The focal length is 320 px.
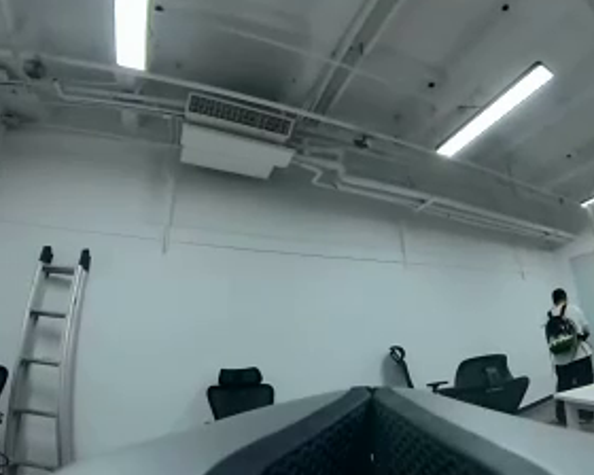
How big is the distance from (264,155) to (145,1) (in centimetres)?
738.2

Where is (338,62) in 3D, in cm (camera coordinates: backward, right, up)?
(-1020.3, 121.3, 602.7)

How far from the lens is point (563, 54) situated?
10155 mm

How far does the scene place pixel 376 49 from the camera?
38.429 feet

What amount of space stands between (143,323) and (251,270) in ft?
15.742

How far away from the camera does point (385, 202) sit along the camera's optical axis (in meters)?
17.881

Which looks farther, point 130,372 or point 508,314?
point 508,314

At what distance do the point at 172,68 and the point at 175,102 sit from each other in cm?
159.7

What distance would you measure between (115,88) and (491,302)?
2259.4cm

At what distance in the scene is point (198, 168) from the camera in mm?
14967

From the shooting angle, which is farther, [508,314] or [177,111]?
[508,314]

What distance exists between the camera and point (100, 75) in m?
11.206

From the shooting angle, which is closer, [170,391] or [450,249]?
[170,391]

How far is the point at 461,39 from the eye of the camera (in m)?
10.708

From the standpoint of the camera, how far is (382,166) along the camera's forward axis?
665.01 inches

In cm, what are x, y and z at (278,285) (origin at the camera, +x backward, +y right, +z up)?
(-1414.8, -81.4, -208.4)

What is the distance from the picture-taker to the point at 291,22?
10.258 m

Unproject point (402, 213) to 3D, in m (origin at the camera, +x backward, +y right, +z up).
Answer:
(-18.026, 6.109, 1.469)

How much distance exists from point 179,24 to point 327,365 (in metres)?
14.577

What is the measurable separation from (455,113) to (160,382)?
18112mm

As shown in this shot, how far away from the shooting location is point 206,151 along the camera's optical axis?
13113 millimetres
